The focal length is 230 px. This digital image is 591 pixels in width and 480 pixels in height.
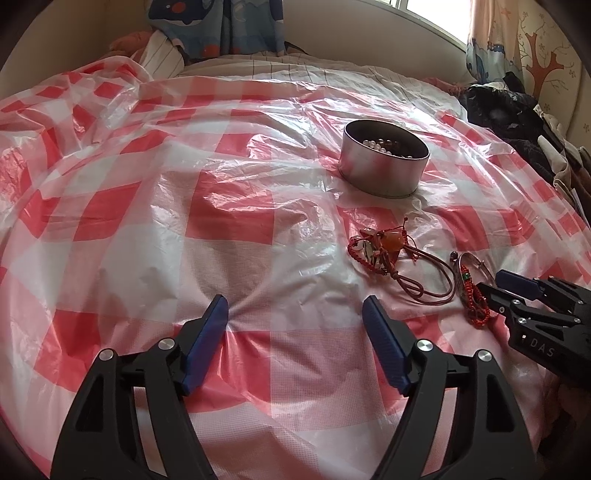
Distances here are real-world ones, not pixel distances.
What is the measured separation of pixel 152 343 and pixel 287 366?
6.8cm

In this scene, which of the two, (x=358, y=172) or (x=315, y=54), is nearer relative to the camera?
(x=358, y=172)

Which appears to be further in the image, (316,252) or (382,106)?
(382,106)

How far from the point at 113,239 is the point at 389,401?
0.610ft

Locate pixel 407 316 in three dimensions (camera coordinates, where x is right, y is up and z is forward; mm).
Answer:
(70, -47, 123)

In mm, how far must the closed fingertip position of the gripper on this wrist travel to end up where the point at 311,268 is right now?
22

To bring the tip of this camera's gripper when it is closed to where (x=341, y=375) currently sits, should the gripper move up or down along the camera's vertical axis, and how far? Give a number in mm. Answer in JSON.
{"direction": "down", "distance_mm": 33}

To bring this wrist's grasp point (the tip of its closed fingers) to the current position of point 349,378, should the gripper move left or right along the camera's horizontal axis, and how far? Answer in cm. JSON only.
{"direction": "right", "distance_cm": 2.8}

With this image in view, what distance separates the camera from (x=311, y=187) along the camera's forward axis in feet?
0.633

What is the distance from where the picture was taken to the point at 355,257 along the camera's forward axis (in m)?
0.145

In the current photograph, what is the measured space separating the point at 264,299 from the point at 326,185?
130mm

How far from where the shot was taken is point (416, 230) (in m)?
0.177

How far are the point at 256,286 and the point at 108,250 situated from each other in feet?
0.321

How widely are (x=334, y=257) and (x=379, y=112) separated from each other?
431mm

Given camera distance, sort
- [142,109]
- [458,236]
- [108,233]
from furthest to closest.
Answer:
[142,109], [458,236], [108,233]

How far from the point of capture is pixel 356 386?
95 millimetres

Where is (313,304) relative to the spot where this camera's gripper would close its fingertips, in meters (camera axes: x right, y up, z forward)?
(0.011, 0.000, -0.011)

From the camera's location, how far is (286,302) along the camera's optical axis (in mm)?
118

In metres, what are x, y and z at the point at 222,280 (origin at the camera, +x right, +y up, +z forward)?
(-0.038, -0.021, 0.117)

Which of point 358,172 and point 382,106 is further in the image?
point 382,106

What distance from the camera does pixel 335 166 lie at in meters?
0.238

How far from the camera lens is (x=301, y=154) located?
0.237 meters

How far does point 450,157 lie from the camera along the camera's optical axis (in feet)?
0.944

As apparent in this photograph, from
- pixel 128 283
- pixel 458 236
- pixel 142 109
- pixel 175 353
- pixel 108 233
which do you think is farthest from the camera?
pixel 142 109

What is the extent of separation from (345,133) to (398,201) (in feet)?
0.284

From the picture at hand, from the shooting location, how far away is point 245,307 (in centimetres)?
11.3

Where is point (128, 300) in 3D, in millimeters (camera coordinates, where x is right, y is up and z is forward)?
(-87, -31, 95)
